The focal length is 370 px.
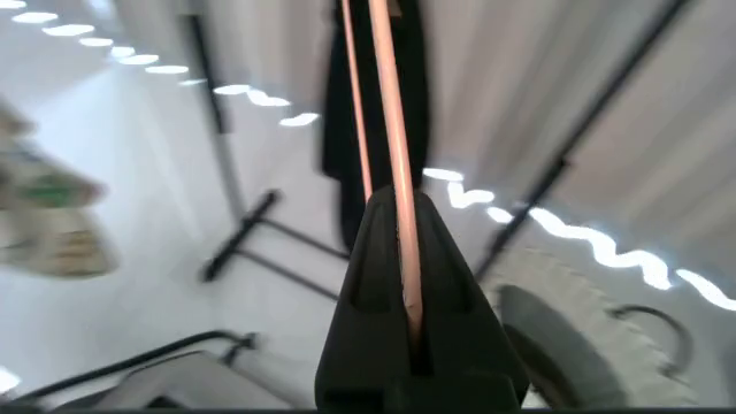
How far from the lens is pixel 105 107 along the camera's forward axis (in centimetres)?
154.9

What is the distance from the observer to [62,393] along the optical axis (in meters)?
0.919

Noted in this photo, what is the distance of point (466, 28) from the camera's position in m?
1.076

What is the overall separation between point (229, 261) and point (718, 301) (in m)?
1.753

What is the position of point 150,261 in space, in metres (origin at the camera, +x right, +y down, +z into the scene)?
(-0.683, 0.178, 1.181)

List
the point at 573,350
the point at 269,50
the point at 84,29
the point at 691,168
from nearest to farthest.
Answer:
the point at 573,350, the point at 691,168, the point at 269,50, the point at 84,29

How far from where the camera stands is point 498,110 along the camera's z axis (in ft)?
3.990

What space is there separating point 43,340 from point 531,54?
5.148 ft

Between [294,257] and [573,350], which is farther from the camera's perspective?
[294,257]

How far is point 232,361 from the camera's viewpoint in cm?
102.6

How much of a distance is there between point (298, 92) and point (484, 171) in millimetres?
815

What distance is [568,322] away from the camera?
881 millimetres

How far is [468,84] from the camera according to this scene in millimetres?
1197

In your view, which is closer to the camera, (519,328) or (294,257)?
(519,328)

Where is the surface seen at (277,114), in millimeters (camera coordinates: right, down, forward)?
(-374, -400, 1620)

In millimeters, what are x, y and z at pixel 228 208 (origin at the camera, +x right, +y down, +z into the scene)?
(-487, 9, 1338)

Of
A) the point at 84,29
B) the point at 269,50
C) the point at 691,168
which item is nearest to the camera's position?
the point at 691,168

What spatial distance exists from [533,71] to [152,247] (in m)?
1.309

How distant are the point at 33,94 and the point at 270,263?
130.0cm

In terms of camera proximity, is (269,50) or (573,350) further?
(269,50)

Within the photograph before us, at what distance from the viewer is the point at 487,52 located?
43.21 inches

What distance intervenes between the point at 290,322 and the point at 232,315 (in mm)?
173

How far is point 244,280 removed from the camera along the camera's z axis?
3.897 ft
